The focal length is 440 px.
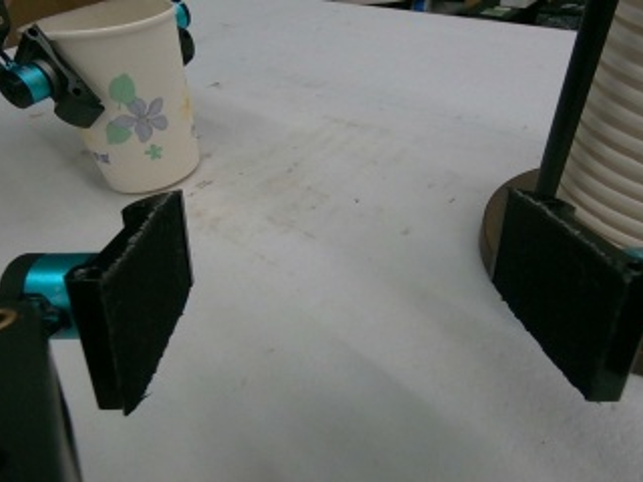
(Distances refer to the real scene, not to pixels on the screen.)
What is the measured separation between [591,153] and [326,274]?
98mm

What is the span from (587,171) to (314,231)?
10.8 centimetres

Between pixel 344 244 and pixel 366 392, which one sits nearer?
pixel 366 392

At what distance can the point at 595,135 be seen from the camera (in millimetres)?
117

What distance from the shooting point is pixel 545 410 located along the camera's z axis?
0.13 meters

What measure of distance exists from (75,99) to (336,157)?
0.426 feet

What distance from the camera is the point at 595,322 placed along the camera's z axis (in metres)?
0.07

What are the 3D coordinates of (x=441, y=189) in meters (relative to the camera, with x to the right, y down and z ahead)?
(0.058, -0.025, 0.215)

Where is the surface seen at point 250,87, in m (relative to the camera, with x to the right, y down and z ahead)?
(-0.055, -0.118, 0.333)

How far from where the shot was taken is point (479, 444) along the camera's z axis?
0.403 ft

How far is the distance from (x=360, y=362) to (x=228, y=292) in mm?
61

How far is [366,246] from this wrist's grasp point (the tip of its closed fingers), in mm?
77

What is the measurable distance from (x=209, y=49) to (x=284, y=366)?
36.2cm

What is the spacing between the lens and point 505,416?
0.421ft

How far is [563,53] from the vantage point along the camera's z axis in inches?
13.24

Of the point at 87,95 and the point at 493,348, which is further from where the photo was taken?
the point at 87,95

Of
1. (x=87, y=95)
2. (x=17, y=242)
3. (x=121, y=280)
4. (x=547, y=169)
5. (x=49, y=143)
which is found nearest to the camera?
(x=121, y=280)

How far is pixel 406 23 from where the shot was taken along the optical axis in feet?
1.40

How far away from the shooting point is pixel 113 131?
0.666ft

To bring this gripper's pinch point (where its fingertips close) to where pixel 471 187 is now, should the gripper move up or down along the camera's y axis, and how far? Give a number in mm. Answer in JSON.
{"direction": "up", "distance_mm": 32}

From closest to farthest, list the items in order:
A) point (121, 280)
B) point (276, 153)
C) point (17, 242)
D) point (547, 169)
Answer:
1. point (121, 280)
2. point (547, 169)
3. point (17, 242)
4. point (276, 153)

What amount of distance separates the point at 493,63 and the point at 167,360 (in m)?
0.31

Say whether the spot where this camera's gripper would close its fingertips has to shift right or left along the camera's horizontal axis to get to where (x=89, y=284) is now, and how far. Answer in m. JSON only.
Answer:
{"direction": "left", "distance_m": 0.038}

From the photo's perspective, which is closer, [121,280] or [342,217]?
[121,280]

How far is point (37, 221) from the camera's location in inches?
8.62

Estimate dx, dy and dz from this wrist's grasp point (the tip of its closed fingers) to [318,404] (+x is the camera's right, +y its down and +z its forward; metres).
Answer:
(-0.006, 0.044, 0.022)

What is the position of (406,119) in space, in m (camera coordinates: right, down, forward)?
(0.053, -0.076, 0.274)
